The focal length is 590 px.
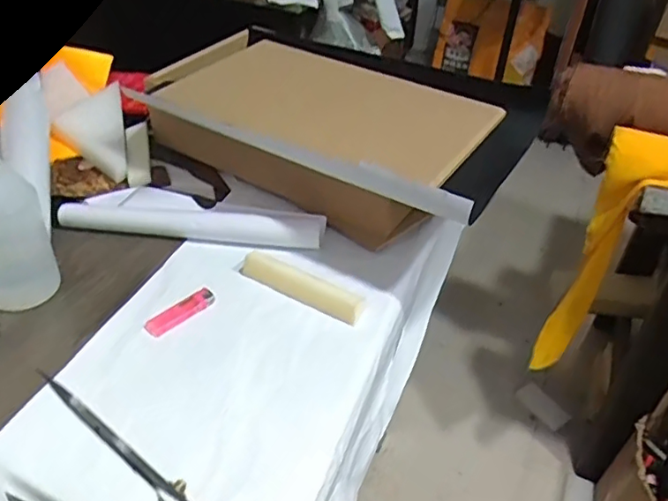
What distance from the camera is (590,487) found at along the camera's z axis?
50.06 inches

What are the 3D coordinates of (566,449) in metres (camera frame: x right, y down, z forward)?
(0.540, 0.463, 1.365)

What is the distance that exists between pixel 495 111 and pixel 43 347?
1.915 feet

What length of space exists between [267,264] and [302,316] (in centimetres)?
7.2

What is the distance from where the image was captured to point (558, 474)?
1304 millimetres

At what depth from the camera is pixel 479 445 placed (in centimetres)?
135.1

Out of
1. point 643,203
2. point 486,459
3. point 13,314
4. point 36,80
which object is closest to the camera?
point 13,314

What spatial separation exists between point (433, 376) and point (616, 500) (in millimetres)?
469

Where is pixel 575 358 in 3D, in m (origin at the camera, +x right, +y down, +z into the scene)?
(0.594, 0.265, 1.442)

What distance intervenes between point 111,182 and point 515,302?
4.042ft

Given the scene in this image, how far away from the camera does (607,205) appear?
96.3 centimetres

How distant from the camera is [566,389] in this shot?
1436 millimetres

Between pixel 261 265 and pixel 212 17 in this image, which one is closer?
pixel 261 265

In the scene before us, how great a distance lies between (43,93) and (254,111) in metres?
0.34

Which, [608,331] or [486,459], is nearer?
[486,459]

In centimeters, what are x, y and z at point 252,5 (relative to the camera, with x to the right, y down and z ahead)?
(-18.9, -57.1, 136.9)

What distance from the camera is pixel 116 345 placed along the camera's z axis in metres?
0.59

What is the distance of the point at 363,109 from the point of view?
833mm

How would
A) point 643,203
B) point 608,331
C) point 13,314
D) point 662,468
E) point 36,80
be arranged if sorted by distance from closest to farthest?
point 13,314 < point 643,203 < point 36,80 < point 662,468 < point 608,331

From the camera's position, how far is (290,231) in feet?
2.33

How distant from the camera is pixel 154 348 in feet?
1.97

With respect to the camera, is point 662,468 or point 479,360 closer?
point 662,468

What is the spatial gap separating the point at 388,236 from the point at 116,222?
339 millimetres
